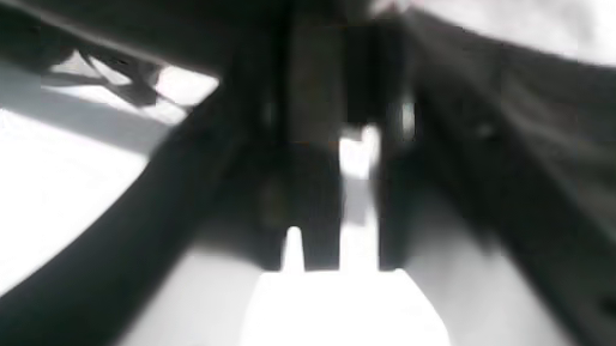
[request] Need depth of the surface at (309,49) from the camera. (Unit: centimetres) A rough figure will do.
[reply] 10
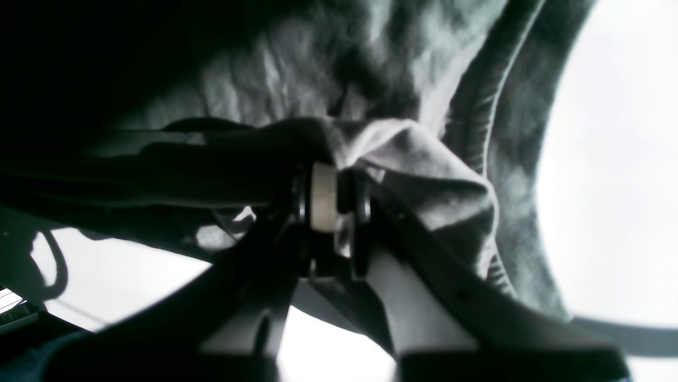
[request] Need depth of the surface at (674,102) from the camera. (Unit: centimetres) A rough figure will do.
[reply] 11
